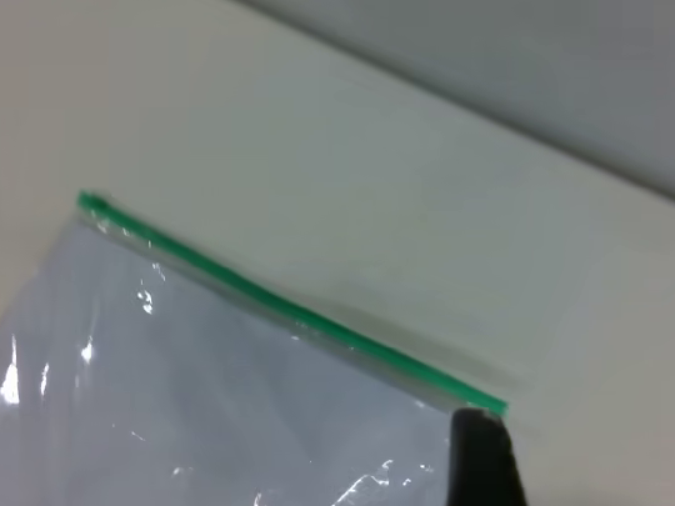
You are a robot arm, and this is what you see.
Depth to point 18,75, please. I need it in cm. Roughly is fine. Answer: 58 cm
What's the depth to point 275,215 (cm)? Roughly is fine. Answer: 52 cm
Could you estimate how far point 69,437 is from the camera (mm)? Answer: 482 mm
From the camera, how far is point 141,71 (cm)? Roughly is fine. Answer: 57 cm
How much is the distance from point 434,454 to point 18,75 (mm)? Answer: 414 mm
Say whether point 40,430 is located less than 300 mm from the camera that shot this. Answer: No
